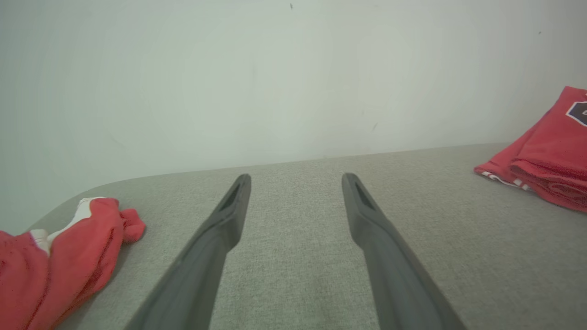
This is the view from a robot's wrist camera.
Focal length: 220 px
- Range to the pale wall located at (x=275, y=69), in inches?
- Around 17.4 inches
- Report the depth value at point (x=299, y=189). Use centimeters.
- Around 28.1 centimeters
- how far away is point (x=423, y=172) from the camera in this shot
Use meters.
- Around 0.305 meters
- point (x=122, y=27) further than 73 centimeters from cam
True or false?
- False
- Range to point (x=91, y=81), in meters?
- Around 0.418 meters
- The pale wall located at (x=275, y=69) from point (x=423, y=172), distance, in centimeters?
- Around 33.0 centimeters
